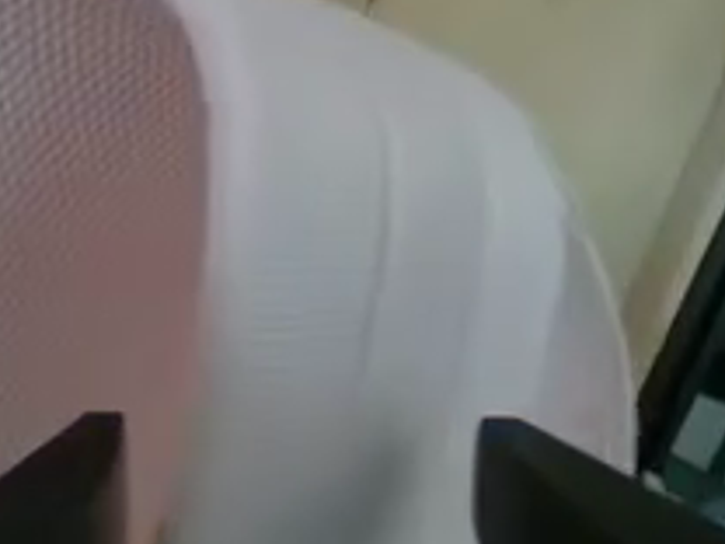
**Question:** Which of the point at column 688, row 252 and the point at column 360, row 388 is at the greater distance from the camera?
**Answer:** The point at column 688, row 252

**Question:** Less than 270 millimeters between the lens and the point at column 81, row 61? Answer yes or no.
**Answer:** Yes

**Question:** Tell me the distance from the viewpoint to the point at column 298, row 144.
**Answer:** 94 millimeters

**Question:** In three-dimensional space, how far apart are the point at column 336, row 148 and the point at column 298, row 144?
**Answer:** 6 millimeters

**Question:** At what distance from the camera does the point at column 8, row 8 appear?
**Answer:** 107 millimeters

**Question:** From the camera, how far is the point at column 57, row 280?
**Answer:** 116 millimeters

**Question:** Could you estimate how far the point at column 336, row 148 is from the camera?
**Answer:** 99 millimeters

